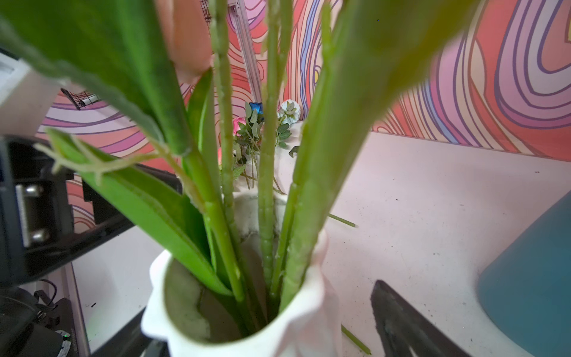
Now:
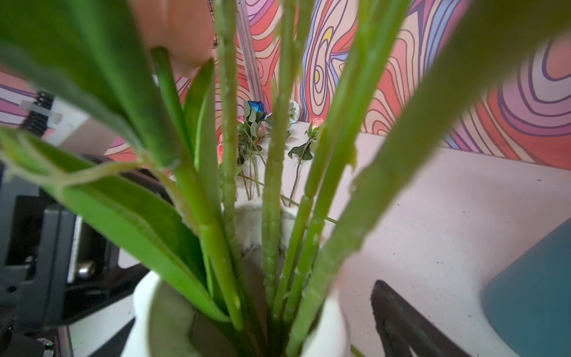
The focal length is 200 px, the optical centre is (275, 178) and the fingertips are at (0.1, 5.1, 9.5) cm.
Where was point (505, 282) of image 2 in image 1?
[496, 269]
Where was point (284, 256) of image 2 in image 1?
[278, 238]
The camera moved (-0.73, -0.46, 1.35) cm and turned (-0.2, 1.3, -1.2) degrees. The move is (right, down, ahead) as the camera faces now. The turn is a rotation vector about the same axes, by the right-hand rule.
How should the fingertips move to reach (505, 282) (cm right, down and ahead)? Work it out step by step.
In image 1: (496, 269)
Lens distortion: small
Without the rotation = (496, 269) rotated by (0.2, -1.3, 1.2) degrees = (484, 270)
Disparity in x = 484 − 505 = -21 px
Pixels from centre = 484 − 275 = 209 px
Depth = (focal length × move right − pixels from centre × move ahead) ÷ disparity = (200 × (-0.73) − 209 × 1.35) ÷ (-21) = (-146 − 282.15) ÷ (-21) = -428.15 ÷ (-21) = 20.4 cm
Right of the camera ≈ 23.4 cm
Down from the camera ≈ 9.9 cm
Offset = (right, down, depth) − fingertips = (23.4, 9.9, 20.4) − (0.1, 5.1, 9.5) = (23.3, 4.8, 10.9) cm
Would closing now pinch that exact spot? no
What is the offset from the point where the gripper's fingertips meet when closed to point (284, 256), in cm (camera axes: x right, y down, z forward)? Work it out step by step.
In image 1: (278, 238)
Lens distortion: small
Without the rotation = (278, 238) rotated by (0.2, -1.3, 1.2) degrees = (272, 237)
Disparity in y = 237 − 256 = -19 px
Pixels from centre = 237 − 178 = 59 px
Depth = (focal length × move down − pixels from centre × move ahead) ÷ disparity = (200 × (-0.46) − 59 × 1.35) ÷ (-19) = (-92 − 79.65) ÷ (-19) = -171.65 ÷ (-19) = 9.0 cm
Right of the camera ≈ 0.4 cm
Down from the camera ≈ 3.3 cm
Offset = (right, down, depth) − fingertips = (0.4, 3.3, 9.0) − (0.1, 5.1, 9.5) = (0.3, -1.8, -0.5) cm
Would closing now pinch that exact spot? no
